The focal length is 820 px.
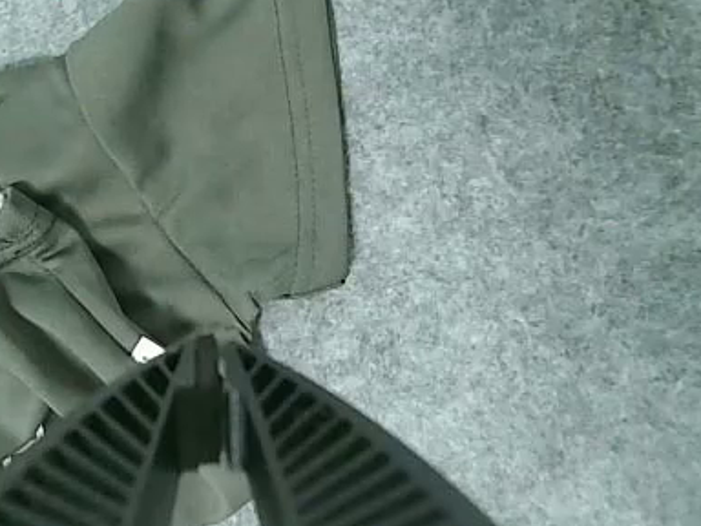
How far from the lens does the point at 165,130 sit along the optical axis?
0.908ft

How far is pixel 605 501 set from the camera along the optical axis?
0.918 ft

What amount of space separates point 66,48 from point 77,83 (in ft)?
0.10

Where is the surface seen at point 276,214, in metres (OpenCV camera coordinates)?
(-0.025, -0.017, 0.281)

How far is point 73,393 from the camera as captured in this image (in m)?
0.27

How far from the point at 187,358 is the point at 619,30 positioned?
0.669 feet

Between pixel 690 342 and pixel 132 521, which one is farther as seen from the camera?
pixel 690 342

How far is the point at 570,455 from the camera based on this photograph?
0.919ft

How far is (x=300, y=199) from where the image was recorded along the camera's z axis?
0.28 meters

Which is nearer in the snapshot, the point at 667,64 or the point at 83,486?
the point at 83,486

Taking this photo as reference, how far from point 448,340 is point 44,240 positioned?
0.456 feet

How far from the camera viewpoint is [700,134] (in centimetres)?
27.0

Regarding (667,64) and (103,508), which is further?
(667,64)

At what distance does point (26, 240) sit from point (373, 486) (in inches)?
7.95

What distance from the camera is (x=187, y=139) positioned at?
0.915 ft

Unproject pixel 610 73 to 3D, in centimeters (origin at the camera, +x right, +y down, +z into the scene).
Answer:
(8.3, -6.1, 27.2)

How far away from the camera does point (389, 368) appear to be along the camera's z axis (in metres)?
0.28
